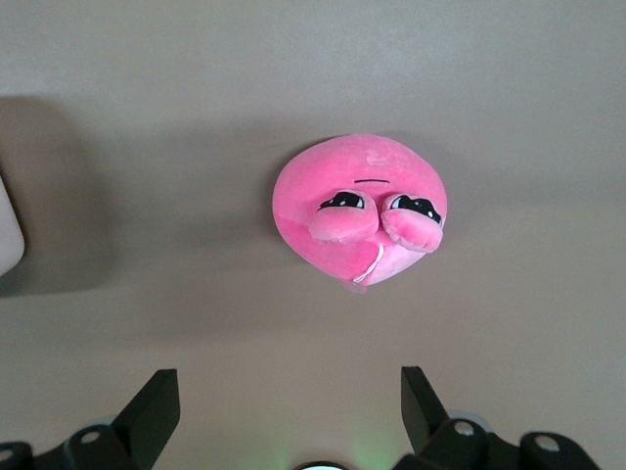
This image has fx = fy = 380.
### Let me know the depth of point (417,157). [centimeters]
40 centimeters

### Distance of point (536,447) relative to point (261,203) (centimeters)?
42 centimeters

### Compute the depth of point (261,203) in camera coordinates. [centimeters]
48 centimeters

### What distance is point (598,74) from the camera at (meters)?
0.43 meters

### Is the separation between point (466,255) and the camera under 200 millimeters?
no

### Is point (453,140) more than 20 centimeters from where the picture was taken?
yes

